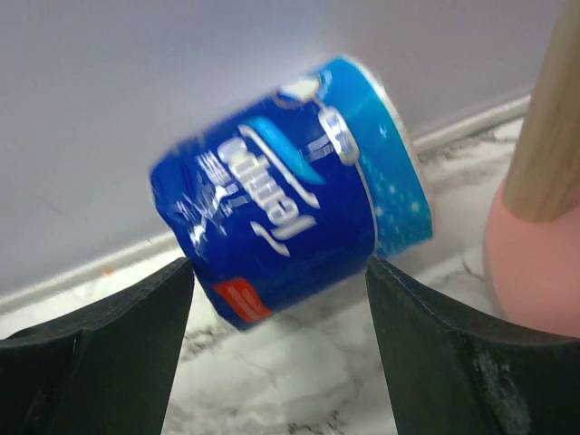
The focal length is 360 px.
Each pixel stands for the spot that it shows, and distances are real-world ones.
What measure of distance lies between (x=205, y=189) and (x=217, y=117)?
9.6cm

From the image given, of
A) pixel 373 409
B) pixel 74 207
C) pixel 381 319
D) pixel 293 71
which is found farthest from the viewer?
pixel 74 207

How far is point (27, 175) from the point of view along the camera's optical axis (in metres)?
0.23

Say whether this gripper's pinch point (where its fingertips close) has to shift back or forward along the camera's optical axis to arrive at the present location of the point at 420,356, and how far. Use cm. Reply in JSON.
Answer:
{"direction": "back", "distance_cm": 6.2}

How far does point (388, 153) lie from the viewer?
0.14m

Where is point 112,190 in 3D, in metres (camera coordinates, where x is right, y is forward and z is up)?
(-0.127, 0.249, 0.020)

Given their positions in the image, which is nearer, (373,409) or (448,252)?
(373,409)

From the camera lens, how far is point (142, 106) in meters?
0.20

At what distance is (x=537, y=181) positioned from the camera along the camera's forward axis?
0.16 metres

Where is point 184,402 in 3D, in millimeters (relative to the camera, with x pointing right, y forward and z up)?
(-66, 216, -112)

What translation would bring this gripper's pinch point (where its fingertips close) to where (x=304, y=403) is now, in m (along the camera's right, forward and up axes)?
(0.012, 0.047, -0.082)

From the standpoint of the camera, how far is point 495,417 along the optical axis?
0.06 metres

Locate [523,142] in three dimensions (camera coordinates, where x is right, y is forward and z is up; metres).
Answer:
(0.101, 0.154, 0.034)

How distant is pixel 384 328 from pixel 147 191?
20.1 cm

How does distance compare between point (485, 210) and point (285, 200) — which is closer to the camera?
point (285, 200)

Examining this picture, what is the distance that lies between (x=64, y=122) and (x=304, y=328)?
185 millimetres

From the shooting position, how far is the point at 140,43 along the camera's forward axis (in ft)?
0.58

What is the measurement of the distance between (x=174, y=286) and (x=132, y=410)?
0.04 metres

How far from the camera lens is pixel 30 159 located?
21.7cm

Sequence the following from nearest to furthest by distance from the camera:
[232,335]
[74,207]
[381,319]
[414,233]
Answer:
[381,319], [414,233], [232,335], [74,207]

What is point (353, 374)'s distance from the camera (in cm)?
19.5

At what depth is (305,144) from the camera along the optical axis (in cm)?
13.5

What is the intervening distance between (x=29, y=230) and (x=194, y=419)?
18.6 centimetres

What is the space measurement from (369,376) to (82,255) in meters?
0.25

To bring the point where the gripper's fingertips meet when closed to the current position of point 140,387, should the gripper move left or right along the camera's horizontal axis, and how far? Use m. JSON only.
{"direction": "left", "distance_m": 0.036}

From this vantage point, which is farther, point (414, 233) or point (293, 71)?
point (293, 71)

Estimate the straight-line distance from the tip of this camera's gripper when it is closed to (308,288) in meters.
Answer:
0.02
